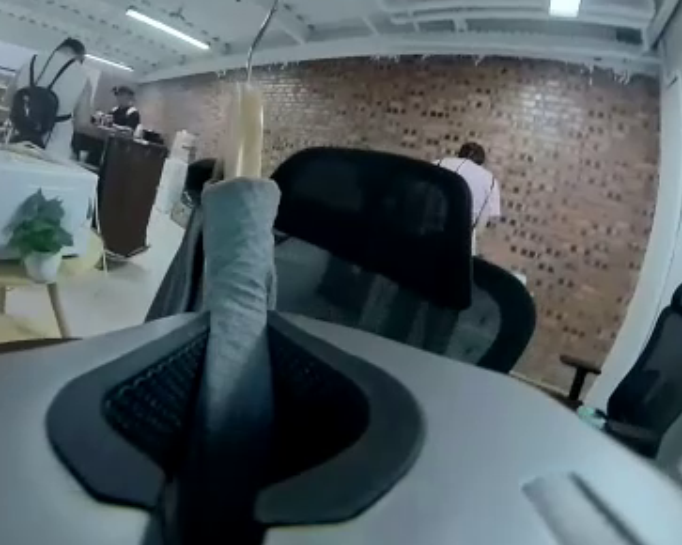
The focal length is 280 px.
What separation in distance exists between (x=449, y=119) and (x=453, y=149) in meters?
0.254

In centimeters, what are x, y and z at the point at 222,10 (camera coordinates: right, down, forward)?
(-121.6, -304.3, 216.9)

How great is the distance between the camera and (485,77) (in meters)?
1.946

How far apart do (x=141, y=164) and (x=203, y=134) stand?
2.507m

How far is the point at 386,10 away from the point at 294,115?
150.2cm

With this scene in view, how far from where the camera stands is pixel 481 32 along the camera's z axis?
1.813 metres

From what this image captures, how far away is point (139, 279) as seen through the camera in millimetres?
1839

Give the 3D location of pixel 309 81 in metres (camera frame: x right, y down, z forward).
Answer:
(-0.246, -2.065, 2.653)

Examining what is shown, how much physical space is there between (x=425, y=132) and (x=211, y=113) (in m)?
3.144

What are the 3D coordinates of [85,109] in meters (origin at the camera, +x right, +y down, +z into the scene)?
(-1.559, -0.930, 1.068)

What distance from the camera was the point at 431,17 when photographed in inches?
66.08

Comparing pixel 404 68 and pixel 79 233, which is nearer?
pixel 79 233

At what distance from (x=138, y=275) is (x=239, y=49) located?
3.482 m

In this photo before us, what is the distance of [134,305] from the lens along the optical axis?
1549mm

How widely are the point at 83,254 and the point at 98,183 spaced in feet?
4.320

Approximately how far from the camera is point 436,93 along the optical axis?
2.139 metres

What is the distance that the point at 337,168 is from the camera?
1.371 ft

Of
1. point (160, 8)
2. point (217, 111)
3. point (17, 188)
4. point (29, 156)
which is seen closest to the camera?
point (17, 188)

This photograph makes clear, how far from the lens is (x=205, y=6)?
2067mm

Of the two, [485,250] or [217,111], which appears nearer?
[485,250]

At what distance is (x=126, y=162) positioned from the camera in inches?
55.89

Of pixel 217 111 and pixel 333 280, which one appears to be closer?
pixel 333 280

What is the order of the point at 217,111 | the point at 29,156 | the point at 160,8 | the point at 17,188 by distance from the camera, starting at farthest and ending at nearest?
the point at 217,111, the point at 160,8, the point at 29,156, the point at 17,188
